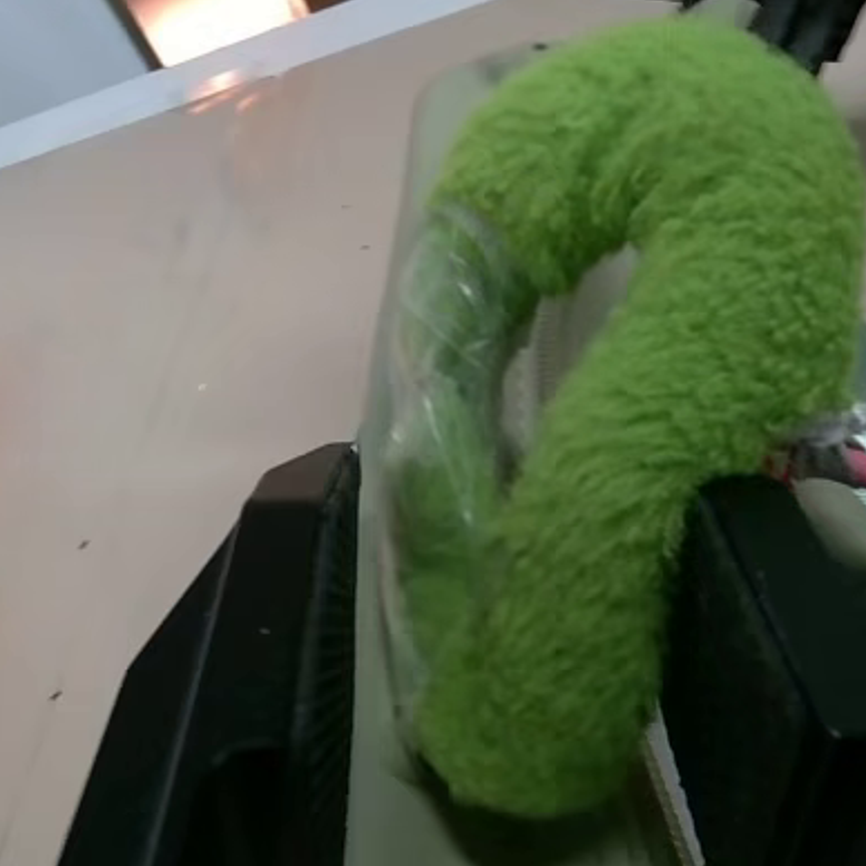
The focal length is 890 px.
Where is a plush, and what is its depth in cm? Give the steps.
Location: (637, 396)
Edge pixels: (589, 805), (656, 22)
Size in pixels = √((656 - 589)² + (805 - 22)²) = 786 px
True size ≈ 7.1 cm
Depth = focal length · true size / size in pixels = 890 · 7.1 / 786 = 8.0 cm
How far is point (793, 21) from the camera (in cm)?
22.2
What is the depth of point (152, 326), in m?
0.464
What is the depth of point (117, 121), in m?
0.702
